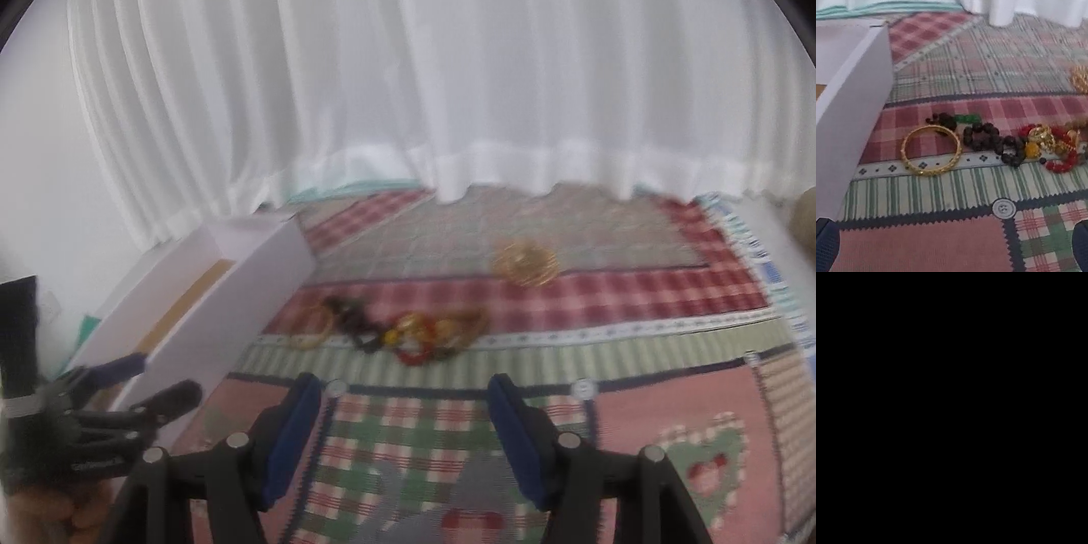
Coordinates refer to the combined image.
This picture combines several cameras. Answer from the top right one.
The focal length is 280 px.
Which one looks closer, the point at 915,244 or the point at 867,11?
the point at 915,244

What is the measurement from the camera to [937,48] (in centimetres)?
44.9

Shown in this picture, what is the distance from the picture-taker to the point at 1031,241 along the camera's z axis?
9.35 inches

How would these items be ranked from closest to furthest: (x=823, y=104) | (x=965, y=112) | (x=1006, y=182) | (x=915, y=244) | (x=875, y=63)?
(x=823, y=104) < (x=915, y=244) < (x=1006, y=182) < (x=875, y=63) < (x=965, y=112)

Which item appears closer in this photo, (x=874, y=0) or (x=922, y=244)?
(x=922, y=244)

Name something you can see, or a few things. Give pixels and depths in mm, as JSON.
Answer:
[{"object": "patchwork quilt", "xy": [921, 250], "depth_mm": 231}]

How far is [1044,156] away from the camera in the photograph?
306 millimetres

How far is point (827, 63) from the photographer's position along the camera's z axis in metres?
0.352

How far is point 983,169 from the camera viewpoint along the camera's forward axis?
0.955ft

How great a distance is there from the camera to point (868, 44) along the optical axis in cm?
27.7

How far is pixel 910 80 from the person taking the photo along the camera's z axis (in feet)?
1.278

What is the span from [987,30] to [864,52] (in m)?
0.300

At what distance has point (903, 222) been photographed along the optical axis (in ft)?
0.815

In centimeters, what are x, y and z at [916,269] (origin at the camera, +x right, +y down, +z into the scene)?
(-3.1, 11.4, 21.9)

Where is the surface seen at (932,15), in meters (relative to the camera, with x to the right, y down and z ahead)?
(-0.040, -0.247, 0.534)

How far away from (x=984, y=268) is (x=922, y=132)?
168 mm

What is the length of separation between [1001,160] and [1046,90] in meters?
0.150

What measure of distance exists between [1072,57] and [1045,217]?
12.38 inches
